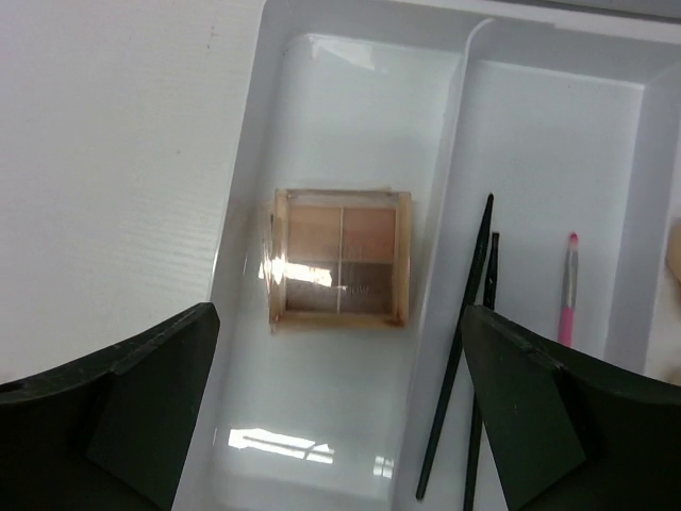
(1) Estimate the camera's range to the peach sponge located at (673,256). No need to be exact.
Solution: Around 20 cm.
(2) Estimate the camera's range to the pink pencil located at (569,287). No need to be exact.
Solution: Around 21 cm.
(3) Estimate the camera's range to the square eyeshadow palette located at (341,259). No need to be exact.
Solution: Around 20 cm.
(4) Estimate the camera's range to the white tray located at (255,128). No need to be exact.
Solution: Around 21 cm.
(5) Estimate the camera's range to point (44,180). No need to be exact.
Solution: Around 24 cm.
(6) Estimate the camera's range to point (112,54). No need to be exact.
Solution: Around 24 cm.
